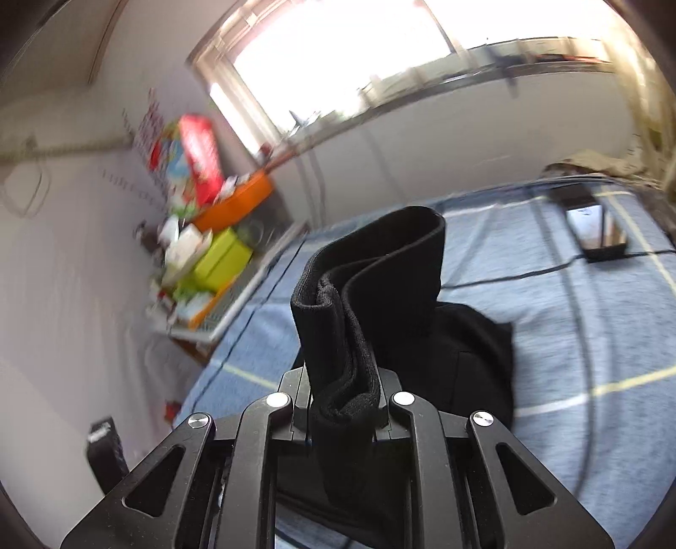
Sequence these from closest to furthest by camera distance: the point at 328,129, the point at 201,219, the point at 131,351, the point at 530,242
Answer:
the point at 530,242
the point at 328,129
the point at 201,219
the point at 131,351

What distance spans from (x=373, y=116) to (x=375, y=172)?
0.154m

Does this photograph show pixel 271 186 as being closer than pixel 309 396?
No

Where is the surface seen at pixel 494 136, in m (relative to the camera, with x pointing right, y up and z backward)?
(0.356, 0.331, -0.439)

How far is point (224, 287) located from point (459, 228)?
526 mm

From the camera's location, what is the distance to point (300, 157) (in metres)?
0.688

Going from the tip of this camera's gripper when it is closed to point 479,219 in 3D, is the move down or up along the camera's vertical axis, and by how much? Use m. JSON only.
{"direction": "up", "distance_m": 0.132}

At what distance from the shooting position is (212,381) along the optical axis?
1.249 ft

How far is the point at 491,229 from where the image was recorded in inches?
12.52

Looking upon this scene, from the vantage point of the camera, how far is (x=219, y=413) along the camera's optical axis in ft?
1.042

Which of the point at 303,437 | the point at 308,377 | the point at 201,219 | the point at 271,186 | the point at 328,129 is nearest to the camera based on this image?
the point at 303,437

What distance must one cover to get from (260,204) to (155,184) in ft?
1.697

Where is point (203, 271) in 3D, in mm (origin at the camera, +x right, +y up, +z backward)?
(-320, 29, -576)

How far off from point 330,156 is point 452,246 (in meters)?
0.466

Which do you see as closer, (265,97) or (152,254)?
(265,97)

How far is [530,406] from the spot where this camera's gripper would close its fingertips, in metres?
0.165

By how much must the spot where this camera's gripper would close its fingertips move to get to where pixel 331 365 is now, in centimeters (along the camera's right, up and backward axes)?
(-0.3, 0.8, 4.2)

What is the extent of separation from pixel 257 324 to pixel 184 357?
2.977 ft

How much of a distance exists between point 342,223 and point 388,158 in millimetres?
231

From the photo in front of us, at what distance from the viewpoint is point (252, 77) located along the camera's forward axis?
580 millimetres

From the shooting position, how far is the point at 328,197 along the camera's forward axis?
74.9cm

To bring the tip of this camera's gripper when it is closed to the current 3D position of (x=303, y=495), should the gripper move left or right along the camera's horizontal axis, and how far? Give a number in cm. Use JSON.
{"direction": "left", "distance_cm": 3.0}

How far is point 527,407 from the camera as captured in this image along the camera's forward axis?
148mm

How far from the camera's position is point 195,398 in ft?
1.205

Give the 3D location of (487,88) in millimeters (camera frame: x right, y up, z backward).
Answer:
(324, 418, -369)

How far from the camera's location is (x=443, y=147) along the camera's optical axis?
0.516 m
